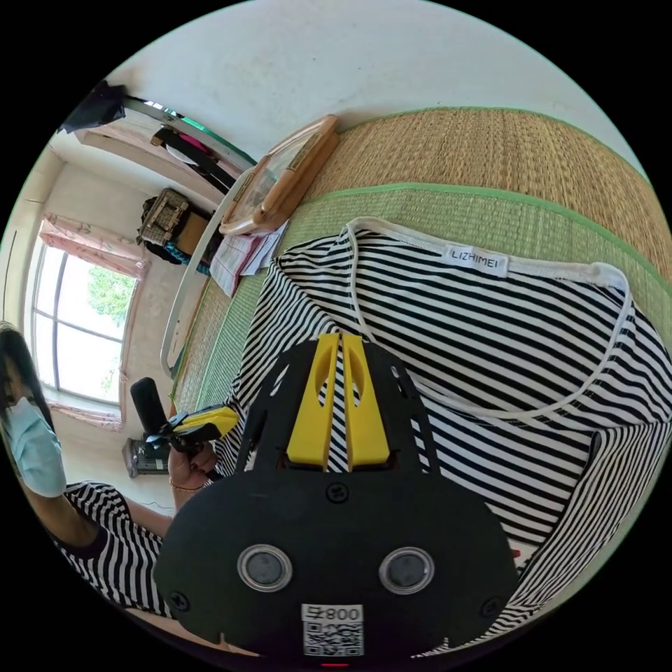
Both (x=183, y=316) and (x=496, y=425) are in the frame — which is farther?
(x=183, y=316)

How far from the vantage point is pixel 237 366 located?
1.224 ft

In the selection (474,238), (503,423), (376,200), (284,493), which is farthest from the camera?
(376,200)

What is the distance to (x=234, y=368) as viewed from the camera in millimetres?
380

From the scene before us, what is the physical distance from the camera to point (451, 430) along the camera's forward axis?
139mm

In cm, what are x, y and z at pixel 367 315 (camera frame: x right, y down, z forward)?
(3.3, -2.7, 21.2)

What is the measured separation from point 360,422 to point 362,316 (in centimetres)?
15.8

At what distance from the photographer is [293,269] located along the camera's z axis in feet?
1.004

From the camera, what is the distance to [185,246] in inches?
64.79

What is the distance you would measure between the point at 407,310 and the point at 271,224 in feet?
1.202

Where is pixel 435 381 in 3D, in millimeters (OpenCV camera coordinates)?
(86, 36, 157)

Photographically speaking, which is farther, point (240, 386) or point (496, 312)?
point (240, 386)

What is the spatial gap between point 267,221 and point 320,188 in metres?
0.135

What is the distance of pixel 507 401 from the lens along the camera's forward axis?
0.381 feet

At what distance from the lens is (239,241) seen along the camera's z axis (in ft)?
1.717

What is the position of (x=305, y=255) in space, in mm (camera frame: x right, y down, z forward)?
(-52, -137, 299)

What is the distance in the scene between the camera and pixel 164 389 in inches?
102.26

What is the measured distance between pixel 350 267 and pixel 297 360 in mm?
182

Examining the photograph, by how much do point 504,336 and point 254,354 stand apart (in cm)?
34.4

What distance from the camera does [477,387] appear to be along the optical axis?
0.134 metres

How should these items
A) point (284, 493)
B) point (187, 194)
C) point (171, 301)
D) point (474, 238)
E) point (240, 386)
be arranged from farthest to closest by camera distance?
point (171, 301) → point (187, 194) → point (240, 386) → point (474, 238) → point (284, 493)

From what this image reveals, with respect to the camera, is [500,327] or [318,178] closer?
[500,327]

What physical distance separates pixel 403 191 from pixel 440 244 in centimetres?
11.3
